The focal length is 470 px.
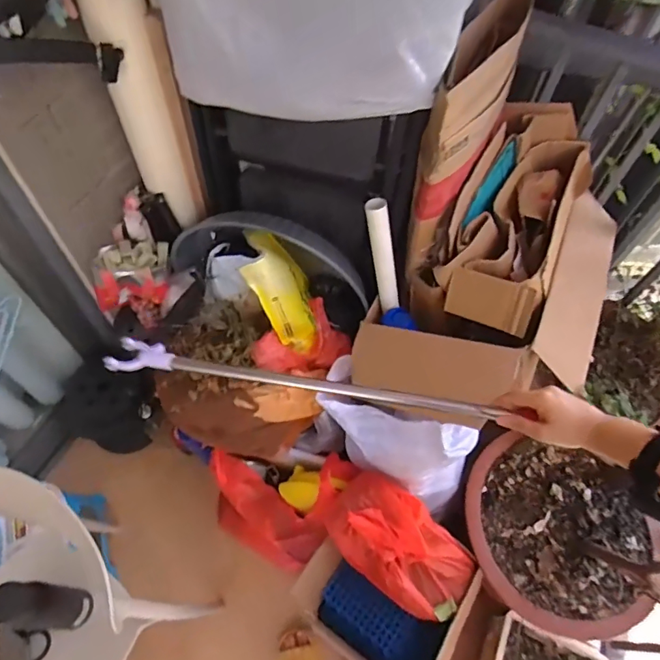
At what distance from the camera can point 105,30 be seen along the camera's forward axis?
0.73 meters

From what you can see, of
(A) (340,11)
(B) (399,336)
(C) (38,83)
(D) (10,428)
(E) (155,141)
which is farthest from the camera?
(D) (10,428)

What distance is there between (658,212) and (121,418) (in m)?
1.39

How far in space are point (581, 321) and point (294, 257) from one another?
0.67 meters

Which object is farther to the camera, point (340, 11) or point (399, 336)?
point (399, 336)

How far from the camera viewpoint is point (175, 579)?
1237 millimetres

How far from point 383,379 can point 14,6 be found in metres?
0.94

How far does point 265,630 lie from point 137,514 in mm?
449

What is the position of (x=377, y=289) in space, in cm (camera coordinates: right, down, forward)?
(9.9, -8.4, 99.1)

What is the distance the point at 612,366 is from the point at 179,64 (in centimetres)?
113.4

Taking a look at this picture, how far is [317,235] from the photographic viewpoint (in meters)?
0.95

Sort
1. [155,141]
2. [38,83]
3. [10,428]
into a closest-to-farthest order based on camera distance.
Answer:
1. [38,83]
2. [155,141]
3. [10,428]

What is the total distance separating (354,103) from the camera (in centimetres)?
68.4

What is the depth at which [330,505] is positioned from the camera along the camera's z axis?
0.98 metres

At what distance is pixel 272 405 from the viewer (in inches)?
39.40

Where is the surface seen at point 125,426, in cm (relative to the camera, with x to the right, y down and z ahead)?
(-55.5, 26.3, 128.6)

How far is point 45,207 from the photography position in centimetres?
95.9

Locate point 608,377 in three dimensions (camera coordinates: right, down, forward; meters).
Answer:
(0.662, 0.112, 1.125)

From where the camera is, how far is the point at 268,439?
107.5cm

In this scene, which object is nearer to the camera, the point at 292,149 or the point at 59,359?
the point at 292,149

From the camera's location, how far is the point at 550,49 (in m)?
1.00

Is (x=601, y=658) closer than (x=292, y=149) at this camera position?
No

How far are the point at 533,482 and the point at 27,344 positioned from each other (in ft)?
4.22
